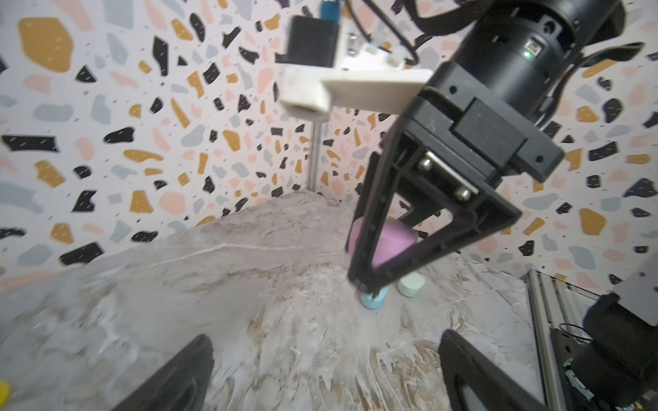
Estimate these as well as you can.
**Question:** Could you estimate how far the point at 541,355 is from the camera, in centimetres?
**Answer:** 38.5 cm.

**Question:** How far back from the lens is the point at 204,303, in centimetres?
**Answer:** Looks like 38.5 cm.

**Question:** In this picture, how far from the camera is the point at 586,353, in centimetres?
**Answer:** The camera is 33.4 cm from the point at 586,353.

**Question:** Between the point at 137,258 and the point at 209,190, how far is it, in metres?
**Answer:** Around 0.215 m, point to point.

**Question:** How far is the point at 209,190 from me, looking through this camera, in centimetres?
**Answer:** 60.4 cm, roughly.

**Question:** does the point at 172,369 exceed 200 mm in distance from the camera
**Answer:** Nope.

